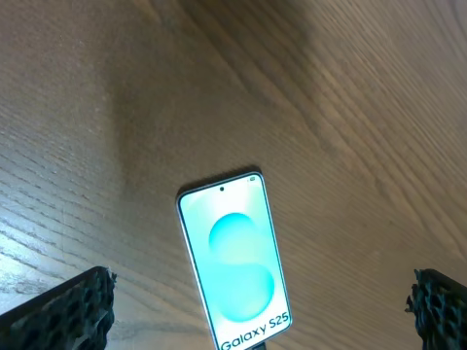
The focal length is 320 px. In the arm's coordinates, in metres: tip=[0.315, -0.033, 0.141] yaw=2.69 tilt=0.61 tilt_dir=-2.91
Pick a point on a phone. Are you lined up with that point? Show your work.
Phone: pixel (225, 217)
Where the gripper would land if lowered vertically: (160, 205)
Offset right in the image ≈ 0.047 m
Offset up in the image ≈ -0.012 m
Image right, in the arm's axes = (cos(yaw), sin(yaw)) = (cos(2.69), sin(2.69)) = (-0.900, 0.436)
Image up, in the arm's axes = (-sin(yaw), cos(yaw)) = (-0.436, -0.900)
Move = offset right · image right + offset up · image up = 0.047 · (-0.900, 0.436) + (-0.012) · (-0.436, -0.900) = (-0.037, 0.031) m
Goal = tip + move = (0.315, -0.033) + (-0.037, 0.031) = (0.278, -0.002) m
Distance to move = √((-0.037)² + 0.031²) = 0.048 m
Lined up (within 0.02 m)? 0.048 ≥ 0.02, so no
